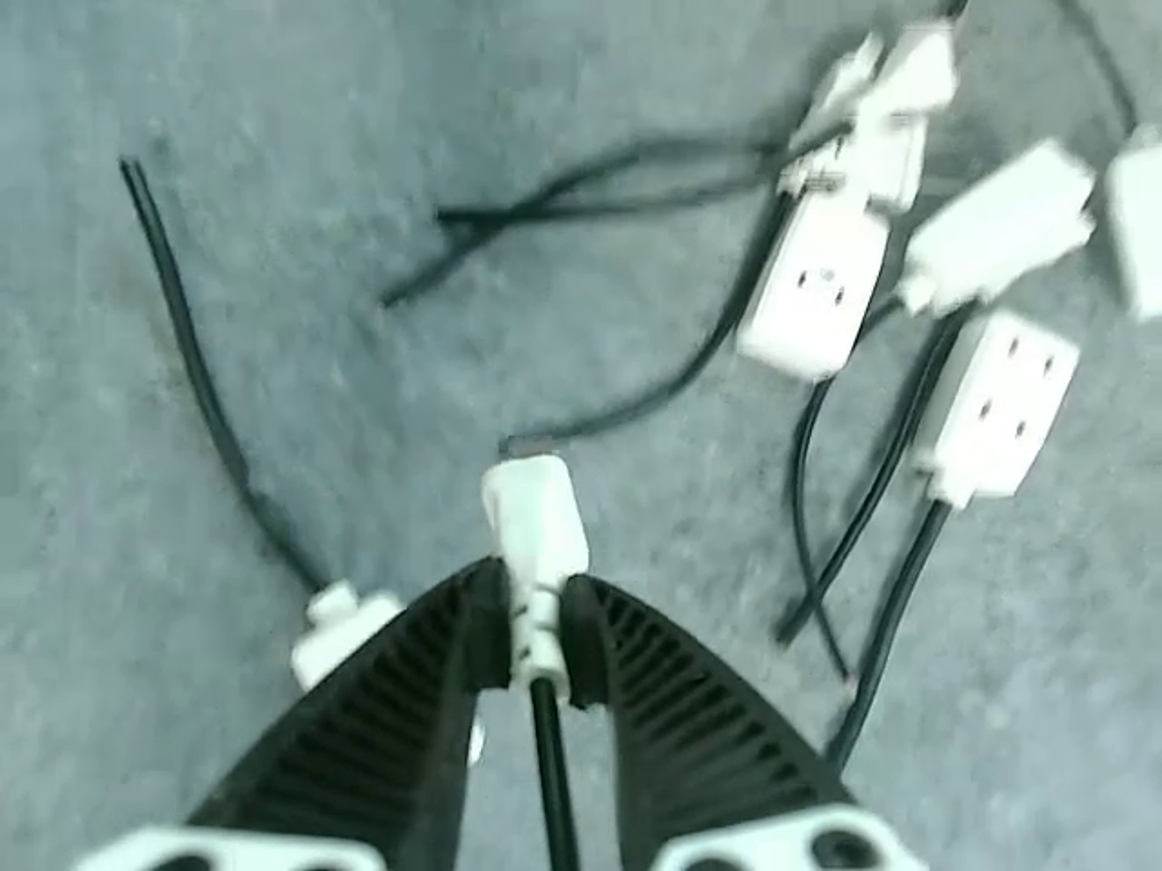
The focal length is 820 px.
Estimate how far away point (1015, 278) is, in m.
0.26
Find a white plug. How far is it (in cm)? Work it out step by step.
Pixel: (1006, 376)
Edges: (952, 503), (1030, 322)
Size in the image = √((1030 - 952)² + (503 - 322)²) = 197 px
True size ≈ 5.7 cm
Depth = focal length × true size / size in the image = 820 × 5.7 / 197 = 23.7 cm
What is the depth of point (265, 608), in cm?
21.7
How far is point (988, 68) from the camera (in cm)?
27.4
